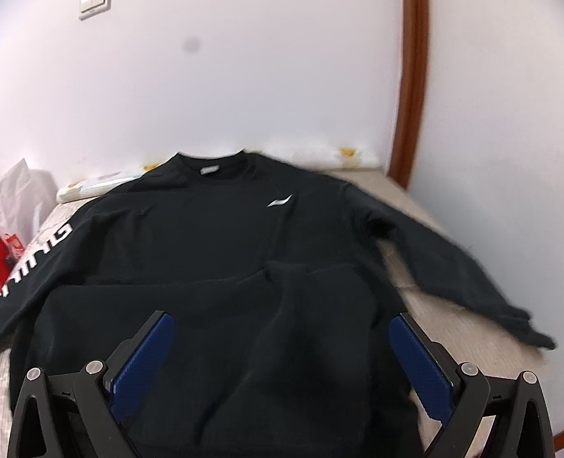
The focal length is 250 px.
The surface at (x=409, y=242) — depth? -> 34.1 cm
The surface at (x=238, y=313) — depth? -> 25.4 cm
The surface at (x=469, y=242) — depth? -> 47.1 cm
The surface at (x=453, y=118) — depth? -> 45.1 cm
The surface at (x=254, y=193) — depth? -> 47.2 cm
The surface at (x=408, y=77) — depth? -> 52.6 cm
